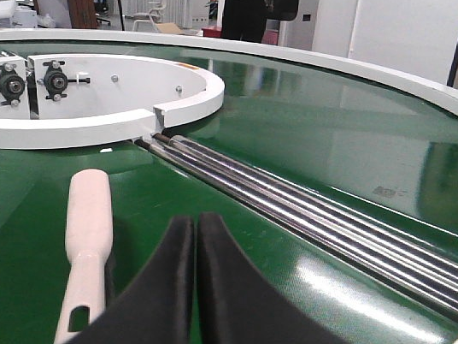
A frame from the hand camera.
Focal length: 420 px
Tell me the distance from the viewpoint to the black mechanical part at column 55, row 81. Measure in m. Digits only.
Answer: 1.087
